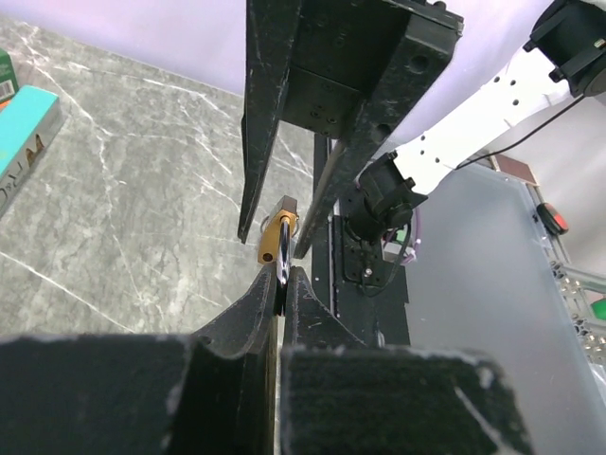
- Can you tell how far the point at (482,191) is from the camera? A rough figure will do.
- 32 in
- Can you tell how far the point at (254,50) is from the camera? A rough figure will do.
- 6 in
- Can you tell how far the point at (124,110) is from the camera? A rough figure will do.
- 22 in
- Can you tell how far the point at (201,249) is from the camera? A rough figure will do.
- 19 in
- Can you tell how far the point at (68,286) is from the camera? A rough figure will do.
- 16 in
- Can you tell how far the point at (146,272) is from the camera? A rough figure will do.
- 18 in
